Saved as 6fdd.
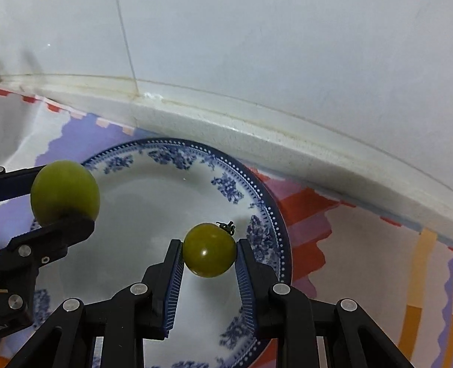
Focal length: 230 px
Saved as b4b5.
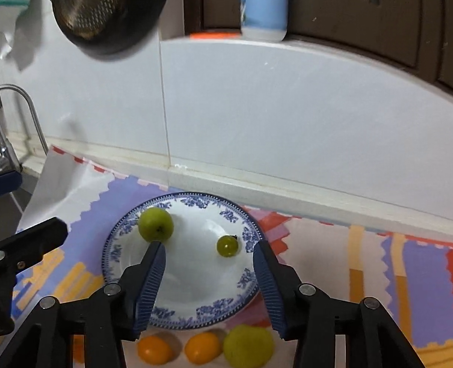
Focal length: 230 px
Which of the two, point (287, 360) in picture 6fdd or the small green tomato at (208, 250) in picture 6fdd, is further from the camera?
The small green tomato at (208, 250) in picture 6fdd

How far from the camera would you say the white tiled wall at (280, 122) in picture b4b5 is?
Approx. 28.2 cm

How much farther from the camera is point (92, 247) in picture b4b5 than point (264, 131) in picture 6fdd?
10.6 cm

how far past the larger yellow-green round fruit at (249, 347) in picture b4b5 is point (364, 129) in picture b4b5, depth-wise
Approx. 8.4 cm

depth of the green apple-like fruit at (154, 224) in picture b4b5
Approx. 28.0 cm

